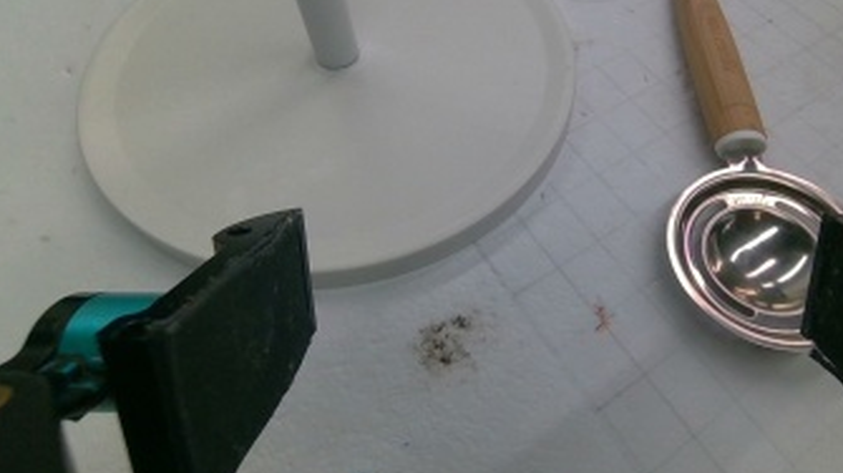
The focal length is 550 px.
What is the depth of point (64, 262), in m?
0.198
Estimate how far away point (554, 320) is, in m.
0.193
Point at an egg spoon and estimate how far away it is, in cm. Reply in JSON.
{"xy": [748, 245], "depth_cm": 20.2}
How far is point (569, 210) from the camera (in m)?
0.217
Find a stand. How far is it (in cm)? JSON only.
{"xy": [335, 94], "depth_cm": 22.9}
